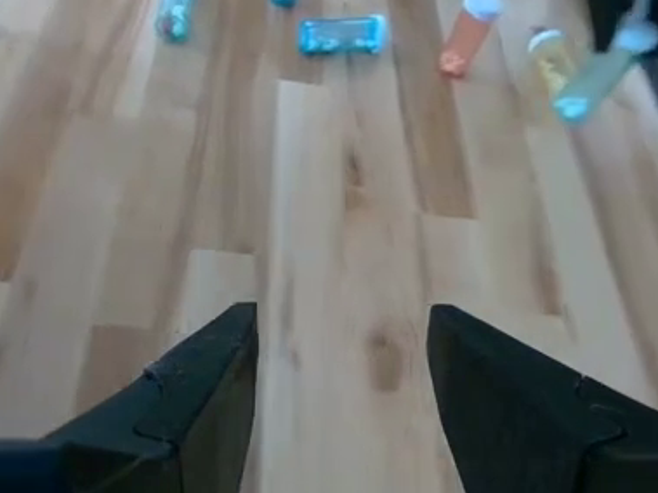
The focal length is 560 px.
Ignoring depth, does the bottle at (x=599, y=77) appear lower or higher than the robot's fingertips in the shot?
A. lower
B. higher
B.
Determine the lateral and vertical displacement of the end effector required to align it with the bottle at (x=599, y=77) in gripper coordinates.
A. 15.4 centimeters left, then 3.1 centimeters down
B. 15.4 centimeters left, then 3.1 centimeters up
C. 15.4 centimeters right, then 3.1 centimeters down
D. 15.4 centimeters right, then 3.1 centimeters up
D.
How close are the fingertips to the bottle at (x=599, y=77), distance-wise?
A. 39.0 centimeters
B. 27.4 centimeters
B.
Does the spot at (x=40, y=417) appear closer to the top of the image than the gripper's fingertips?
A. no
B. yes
A.
